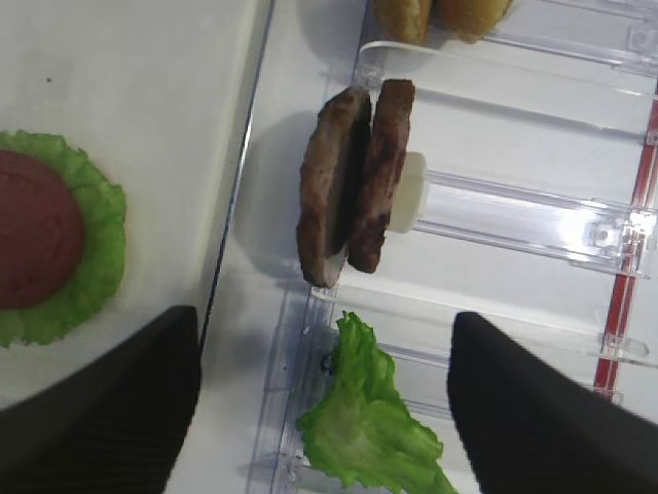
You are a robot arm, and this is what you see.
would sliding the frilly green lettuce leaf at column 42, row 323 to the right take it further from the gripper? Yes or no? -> no
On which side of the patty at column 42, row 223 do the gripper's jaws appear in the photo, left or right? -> right
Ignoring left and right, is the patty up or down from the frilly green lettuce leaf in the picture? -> up
